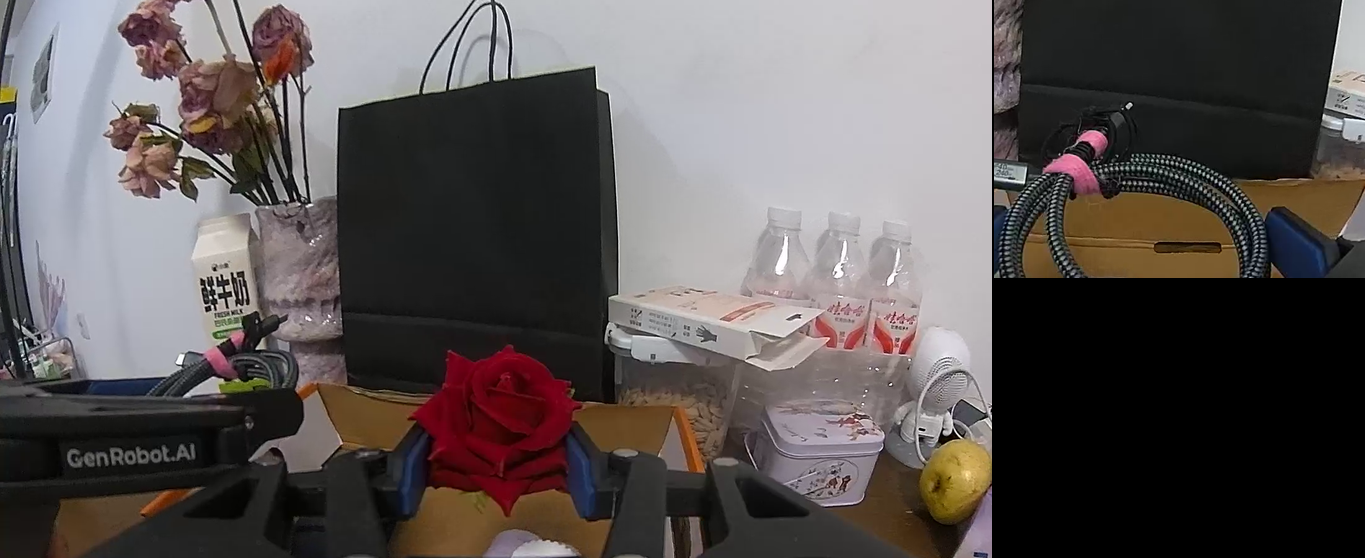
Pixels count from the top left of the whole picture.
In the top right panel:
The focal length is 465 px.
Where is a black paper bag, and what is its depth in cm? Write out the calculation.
Position in the image: (1185, 8)
Edge pixels: (1025, 1), (1337, 29)
Apparent size = sqrt((1337 - 1025)**2 + (29 - 1)**2) = 313 px
Real size ~ 24.9 cm
Distance from the camera = focal length * real size / apparent size = 465 * 24.9 / 313 = 37.0 cm
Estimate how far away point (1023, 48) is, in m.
0.373
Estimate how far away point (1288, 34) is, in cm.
34.6
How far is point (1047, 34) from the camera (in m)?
0.368
